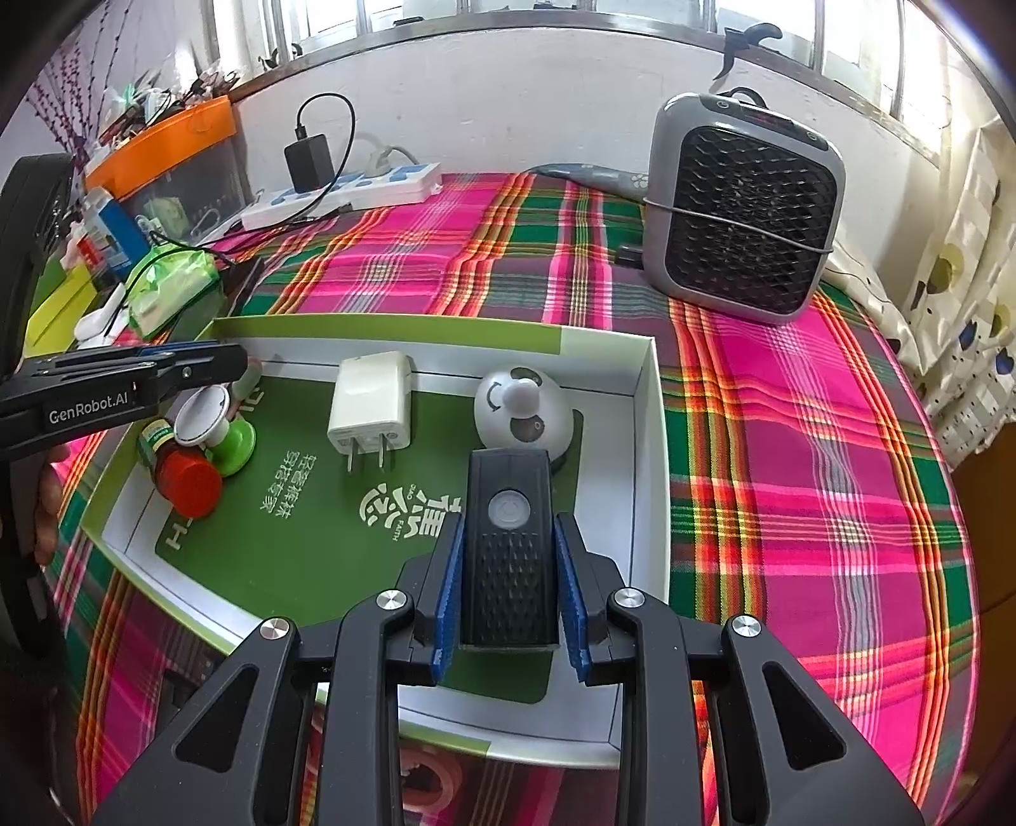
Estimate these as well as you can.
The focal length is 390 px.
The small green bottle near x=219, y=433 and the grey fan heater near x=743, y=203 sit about 0.28 meters from each other.
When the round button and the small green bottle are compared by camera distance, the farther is the small green bottle.
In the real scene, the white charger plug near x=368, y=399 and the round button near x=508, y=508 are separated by 0.07 meters, point to point.
